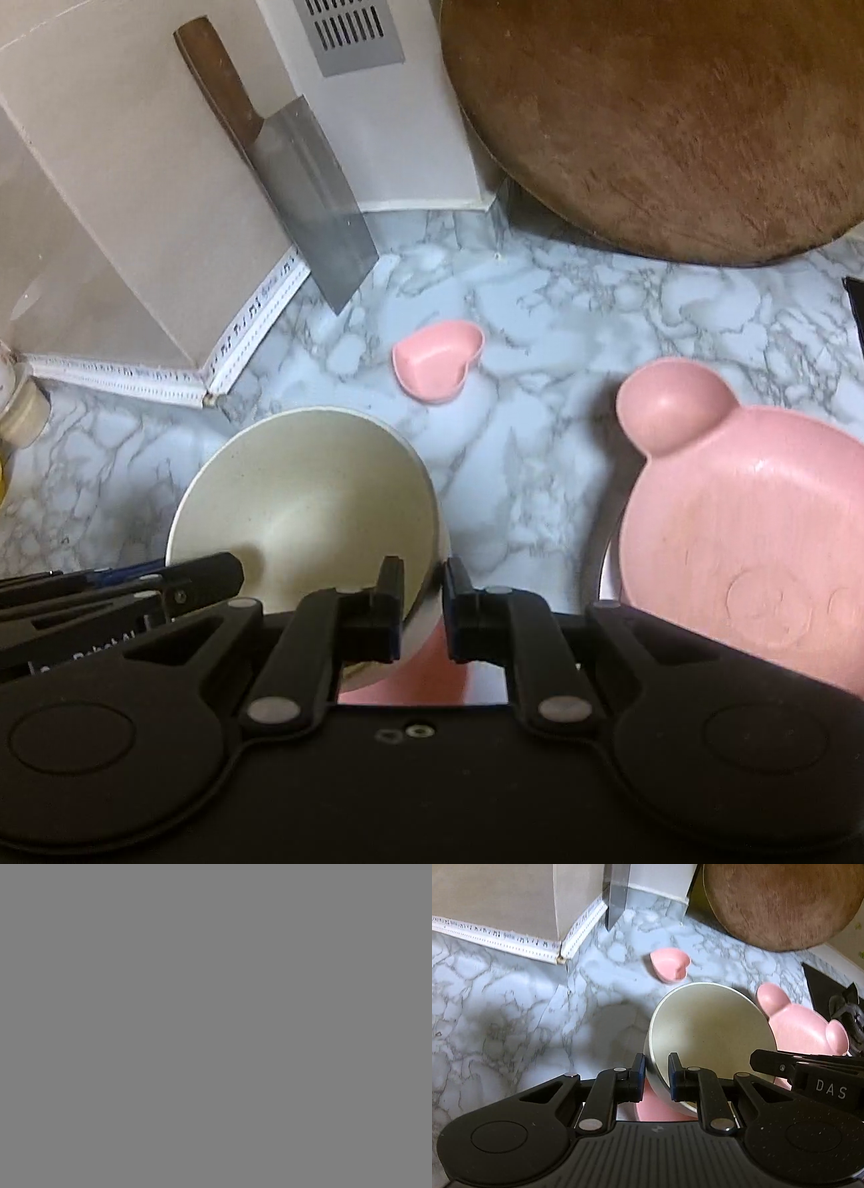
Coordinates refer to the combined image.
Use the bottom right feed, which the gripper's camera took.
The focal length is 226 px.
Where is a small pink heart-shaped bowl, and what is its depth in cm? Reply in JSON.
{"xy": [669, 965], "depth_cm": 39.0}
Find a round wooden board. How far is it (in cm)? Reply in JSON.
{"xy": [783, 877], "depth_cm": 33.3}
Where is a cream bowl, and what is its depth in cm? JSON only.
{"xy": [707, 1032], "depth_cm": 20.3}
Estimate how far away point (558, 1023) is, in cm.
28.8
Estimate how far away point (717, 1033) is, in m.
0.202
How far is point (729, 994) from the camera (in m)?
0.188
